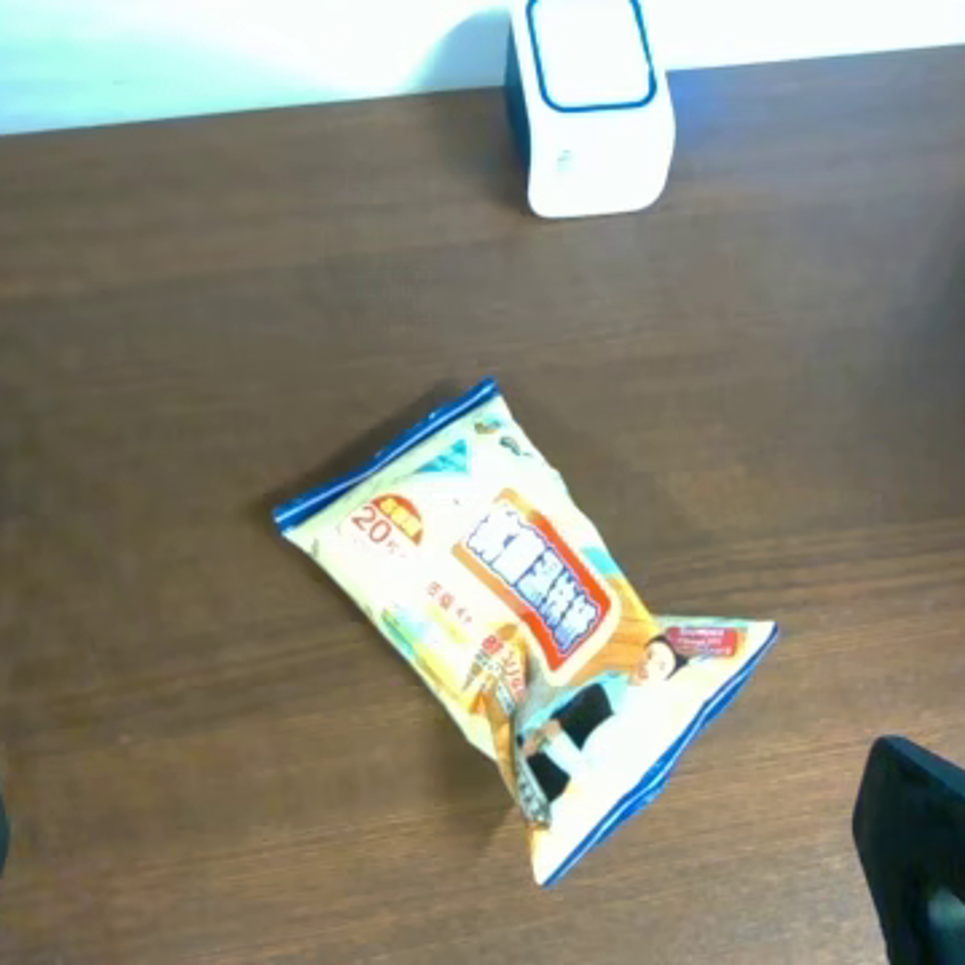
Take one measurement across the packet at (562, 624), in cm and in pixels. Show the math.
Actual size: about 19.5 cm
Endpoints: (418, 427), (668, 769)
Size in pixels = sqrt((668 - 418)^2 + (769 - 427)^2) = 424 px
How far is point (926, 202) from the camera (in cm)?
58.8
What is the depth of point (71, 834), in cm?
37.3
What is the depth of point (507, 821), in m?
0.38
